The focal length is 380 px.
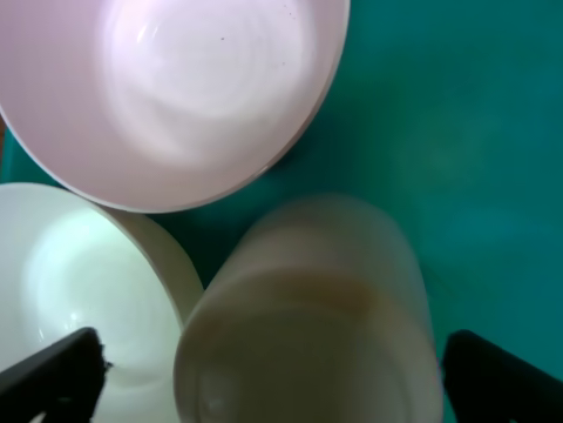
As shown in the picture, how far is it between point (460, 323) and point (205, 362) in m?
0.118

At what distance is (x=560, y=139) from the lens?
0.459 feet

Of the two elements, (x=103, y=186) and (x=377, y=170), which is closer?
(x=103, y=186)

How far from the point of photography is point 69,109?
0.139m

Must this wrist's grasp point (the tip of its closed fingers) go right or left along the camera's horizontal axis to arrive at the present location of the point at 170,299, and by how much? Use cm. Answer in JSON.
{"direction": "left", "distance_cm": 3.3}

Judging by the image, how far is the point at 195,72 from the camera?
151 millimetres

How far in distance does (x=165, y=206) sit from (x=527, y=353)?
0.482 ft

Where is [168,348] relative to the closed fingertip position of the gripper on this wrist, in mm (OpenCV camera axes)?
(-49, 28, 76)

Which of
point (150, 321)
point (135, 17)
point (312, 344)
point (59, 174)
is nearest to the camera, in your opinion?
point (312, 344)

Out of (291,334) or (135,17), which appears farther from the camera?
(135,17)

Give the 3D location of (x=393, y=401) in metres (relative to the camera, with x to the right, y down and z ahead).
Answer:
(0.019, 0.032, 0.064)

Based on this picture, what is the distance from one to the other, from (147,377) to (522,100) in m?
0.195

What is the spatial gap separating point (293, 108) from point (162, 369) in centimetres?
13.0

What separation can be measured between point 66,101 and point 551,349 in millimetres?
207

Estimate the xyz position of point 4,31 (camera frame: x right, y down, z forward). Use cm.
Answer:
(-9.4, -6.1, 12.5)

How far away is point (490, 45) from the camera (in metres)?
0.141

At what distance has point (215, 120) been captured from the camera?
152mm

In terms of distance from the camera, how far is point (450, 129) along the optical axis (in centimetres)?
14.6

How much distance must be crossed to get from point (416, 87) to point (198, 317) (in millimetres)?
121

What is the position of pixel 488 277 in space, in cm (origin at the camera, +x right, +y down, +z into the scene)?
(8.0, 2.6, 14.9)

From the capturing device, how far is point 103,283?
0.572 feet

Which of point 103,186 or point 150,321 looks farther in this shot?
point 150,321

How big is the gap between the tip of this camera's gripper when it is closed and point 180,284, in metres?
0.052

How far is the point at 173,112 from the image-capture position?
0.510 feet

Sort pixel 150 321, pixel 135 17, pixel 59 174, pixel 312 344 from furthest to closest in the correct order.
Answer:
pixel 150 321 > pixel 135 17 > pixel 59 174 > pixel 312 344

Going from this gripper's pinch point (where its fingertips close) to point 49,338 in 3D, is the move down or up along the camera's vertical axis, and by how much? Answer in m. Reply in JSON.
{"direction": "down", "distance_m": 0.028}

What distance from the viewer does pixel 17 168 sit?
0.166m
